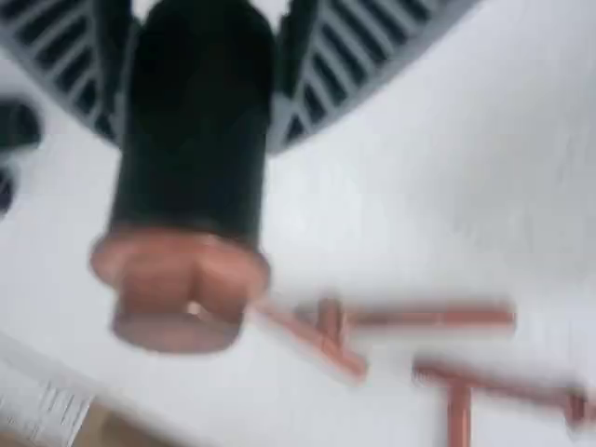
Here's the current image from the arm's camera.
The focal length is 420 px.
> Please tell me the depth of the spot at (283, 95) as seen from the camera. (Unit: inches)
Around 4.4 in.
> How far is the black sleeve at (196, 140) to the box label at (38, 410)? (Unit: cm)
About 22.5 cm.
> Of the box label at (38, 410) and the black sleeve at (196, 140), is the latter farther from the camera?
Nope.
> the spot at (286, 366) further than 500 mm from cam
Nope.
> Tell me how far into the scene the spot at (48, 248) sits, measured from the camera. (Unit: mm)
Estimated at 308 mm.
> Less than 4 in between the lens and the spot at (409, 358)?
Nope.
